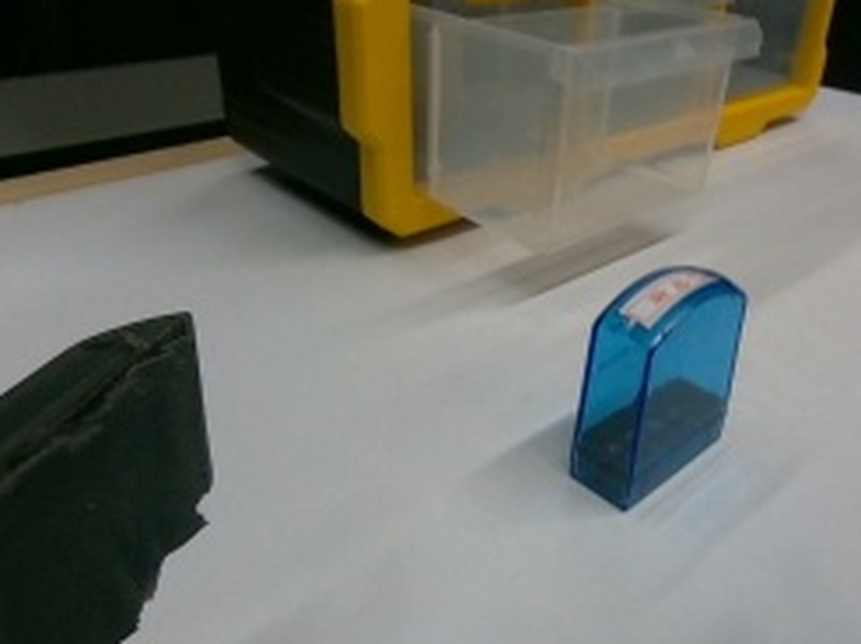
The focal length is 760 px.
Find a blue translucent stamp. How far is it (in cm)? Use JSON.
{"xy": [663, 341], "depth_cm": 19.1}
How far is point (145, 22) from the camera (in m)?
1.608
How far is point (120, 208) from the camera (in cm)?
38.1
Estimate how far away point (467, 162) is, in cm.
31.0
